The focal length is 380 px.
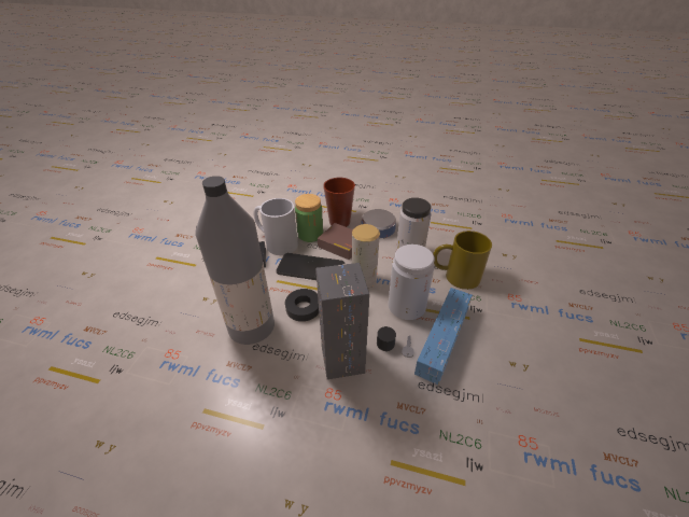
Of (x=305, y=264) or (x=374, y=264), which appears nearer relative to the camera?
(x=374, y=264)

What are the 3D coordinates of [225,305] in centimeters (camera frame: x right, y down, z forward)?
(-19.6, 7.7, 62.6)

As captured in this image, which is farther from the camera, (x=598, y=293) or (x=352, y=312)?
(x=598, y=293)

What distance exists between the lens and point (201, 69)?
200.8cm

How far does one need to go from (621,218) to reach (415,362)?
2.404 feet

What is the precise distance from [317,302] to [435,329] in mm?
230

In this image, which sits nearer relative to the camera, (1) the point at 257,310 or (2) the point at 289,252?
(1) the point at 257,310

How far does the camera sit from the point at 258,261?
60.2 cm

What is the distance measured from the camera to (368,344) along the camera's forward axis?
0.691m

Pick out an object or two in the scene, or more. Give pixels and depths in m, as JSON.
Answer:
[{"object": "jar", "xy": [413, 222], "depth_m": 0.775}, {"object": "phone", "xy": [304, 265], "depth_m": 0.839}, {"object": "bottle", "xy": [235, 264], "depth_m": 0.565}]

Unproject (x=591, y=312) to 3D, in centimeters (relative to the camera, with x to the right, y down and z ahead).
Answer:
(48.4, 10.7, 74.4)

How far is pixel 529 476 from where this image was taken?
0.524m

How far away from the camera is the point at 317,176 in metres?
1.152

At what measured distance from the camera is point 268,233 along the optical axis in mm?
841

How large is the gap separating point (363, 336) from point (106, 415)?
0.421 m

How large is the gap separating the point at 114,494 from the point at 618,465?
2.283 feet

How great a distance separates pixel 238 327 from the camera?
0.660 metres

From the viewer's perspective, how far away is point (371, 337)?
0.702 meters
